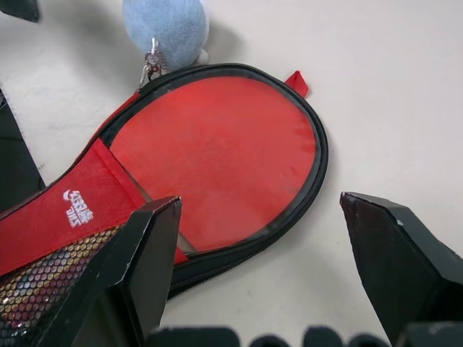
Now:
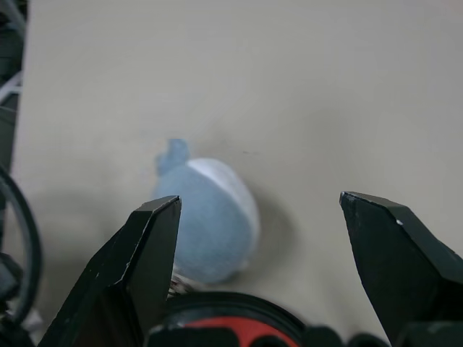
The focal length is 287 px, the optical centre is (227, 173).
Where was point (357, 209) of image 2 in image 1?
on the gripper
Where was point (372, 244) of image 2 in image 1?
on the gripper
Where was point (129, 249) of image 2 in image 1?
on the gripper
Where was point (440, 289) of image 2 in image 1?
on the gripper
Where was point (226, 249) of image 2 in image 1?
[184, 29]
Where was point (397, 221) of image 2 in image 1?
on the gripper
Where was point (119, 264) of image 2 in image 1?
on the gripper
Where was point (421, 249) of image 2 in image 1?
on the gripper
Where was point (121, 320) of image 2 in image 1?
on the gripper
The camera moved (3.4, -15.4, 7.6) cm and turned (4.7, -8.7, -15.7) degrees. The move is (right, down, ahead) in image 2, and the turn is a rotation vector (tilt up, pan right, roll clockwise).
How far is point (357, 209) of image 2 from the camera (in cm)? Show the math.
Match in image 1: it moves with the camera, so can't triangulate
Estimated depth: about 9.1 cm
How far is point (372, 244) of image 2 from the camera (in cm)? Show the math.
Match in image 1: it moves with the camera, so can't triangulate
Estimated depth: about 8.2 cm
